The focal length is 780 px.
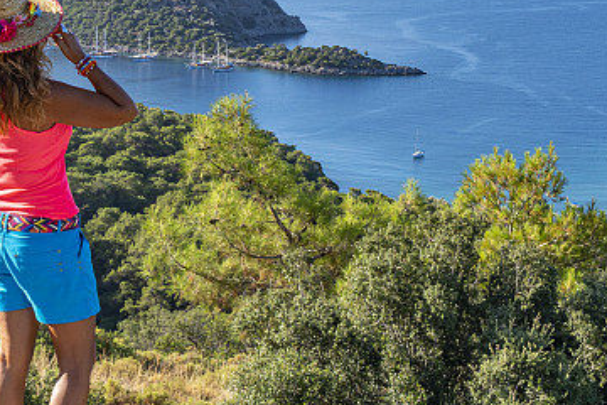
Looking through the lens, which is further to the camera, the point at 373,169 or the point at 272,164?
the point at 373,169

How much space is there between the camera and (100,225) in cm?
2756

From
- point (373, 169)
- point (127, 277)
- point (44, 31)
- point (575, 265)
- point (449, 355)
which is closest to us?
point (44, 31)

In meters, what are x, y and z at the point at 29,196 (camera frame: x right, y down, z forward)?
(-1.11, -0.03, 3.24)

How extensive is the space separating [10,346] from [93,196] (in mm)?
28138

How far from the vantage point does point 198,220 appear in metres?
12.6

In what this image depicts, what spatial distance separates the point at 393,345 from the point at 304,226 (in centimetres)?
660

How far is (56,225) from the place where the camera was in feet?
10.8

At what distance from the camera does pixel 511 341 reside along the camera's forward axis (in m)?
5.42

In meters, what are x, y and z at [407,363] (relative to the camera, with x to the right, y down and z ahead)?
(0.74, 1.13, 5.69)

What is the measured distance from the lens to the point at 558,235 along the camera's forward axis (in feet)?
34.5

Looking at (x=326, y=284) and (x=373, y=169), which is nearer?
(x=326, y=284)

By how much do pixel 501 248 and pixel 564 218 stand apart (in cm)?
473

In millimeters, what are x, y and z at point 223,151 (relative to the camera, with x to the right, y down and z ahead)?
(-1224, -806, 12051)

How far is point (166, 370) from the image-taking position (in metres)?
9.41

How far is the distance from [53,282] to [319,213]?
30.0 ft

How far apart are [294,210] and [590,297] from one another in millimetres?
6762

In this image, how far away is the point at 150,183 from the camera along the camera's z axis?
33704 millimetres

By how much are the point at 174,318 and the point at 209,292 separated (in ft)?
15.5

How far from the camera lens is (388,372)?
5.73 m

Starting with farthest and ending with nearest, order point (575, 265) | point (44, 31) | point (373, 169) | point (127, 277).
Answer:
point (373, 169), point (127, 277), point (575, 265), point (44, 31)

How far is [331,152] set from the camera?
202 feet

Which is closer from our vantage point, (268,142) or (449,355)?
(449,355)
